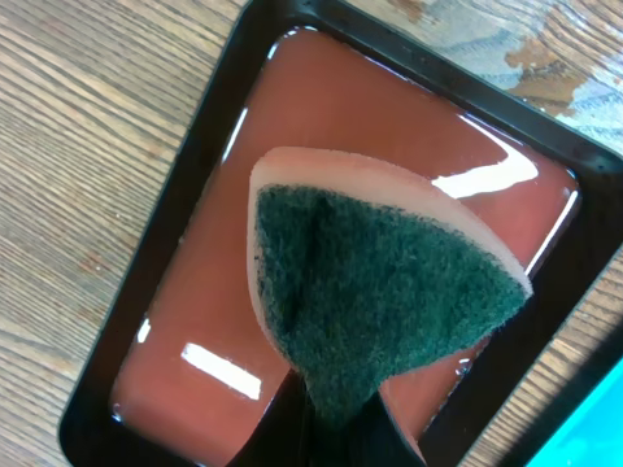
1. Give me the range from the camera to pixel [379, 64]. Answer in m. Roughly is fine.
0.20 m
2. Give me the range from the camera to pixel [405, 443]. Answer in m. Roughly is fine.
0.06 m
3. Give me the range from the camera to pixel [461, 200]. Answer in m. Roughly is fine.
0.21 m
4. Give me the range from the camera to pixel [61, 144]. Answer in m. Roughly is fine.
0.24 m
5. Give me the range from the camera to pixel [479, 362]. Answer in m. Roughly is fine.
0.22 m
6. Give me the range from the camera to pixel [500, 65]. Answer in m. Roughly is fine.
0.20 m
